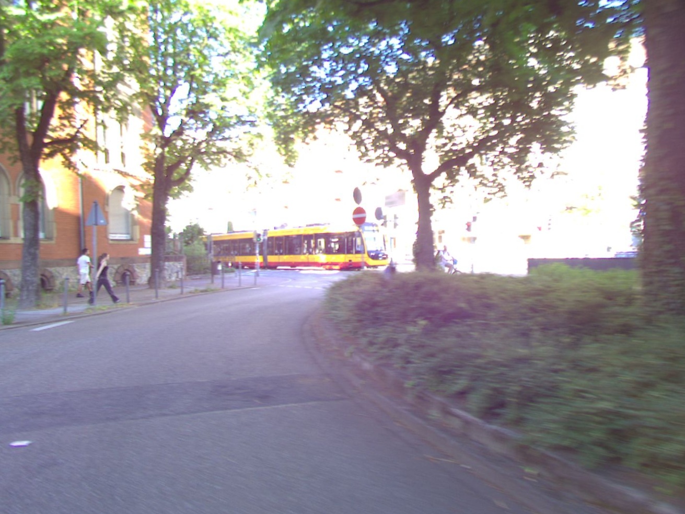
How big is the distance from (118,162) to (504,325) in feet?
72.9

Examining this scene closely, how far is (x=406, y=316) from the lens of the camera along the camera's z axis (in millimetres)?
6597

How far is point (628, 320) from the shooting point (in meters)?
5.08

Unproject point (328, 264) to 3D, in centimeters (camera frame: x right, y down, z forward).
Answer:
(-99, 58, 3828)

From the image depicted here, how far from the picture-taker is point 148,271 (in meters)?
25.6

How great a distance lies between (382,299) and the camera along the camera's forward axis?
689cm

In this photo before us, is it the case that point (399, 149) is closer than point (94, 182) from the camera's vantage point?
Yes

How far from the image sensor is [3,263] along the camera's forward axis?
60.2 feet

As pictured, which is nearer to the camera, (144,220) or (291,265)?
(144,220)

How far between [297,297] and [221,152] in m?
9.45

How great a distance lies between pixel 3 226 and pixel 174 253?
34.5 ft

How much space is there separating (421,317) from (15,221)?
58.9 ft

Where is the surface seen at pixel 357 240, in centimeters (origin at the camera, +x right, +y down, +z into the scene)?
(111, -115, 3814)

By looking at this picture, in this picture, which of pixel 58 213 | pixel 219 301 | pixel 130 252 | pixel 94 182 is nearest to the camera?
pixel 219 301

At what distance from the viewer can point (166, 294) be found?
20.6m

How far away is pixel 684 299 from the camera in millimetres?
5150

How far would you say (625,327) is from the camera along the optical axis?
5361 millimetres

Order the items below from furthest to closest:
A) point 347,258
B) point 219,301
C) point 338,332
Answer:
1. point 347,258
2. point 219,301
3. point 338,332

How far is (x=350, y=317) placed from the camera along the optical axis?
813 centimetres

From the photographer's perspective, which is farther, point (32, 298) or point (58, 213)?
point (58, 213)

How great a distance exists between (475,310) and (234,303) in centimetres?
1177

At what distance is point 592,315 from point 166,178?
64.4 ft

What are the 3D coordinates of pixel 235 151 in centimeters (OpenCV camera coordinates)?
(-502, -481, 2461)
